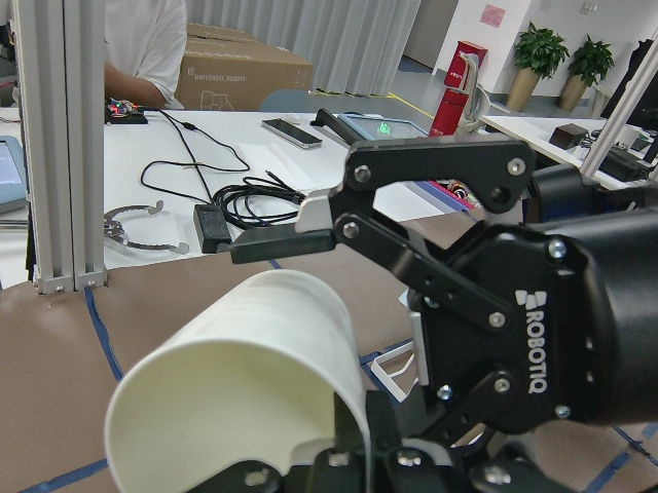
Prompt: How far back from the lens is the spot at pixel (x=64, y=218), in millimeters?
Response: 463mm

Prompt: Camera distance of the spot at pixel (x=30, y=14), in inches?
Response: 14.0in

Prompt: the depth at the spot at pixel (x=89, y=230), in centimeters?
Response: 48.9cm

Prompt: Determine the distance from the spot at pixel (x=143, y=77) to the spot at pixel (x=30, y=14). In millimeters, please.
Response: 1149mm

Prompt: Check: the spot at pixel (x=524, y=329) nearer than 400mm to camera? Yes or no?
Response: yes

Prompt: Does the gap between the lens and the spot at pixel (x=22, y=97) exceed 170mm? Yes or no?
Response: yes

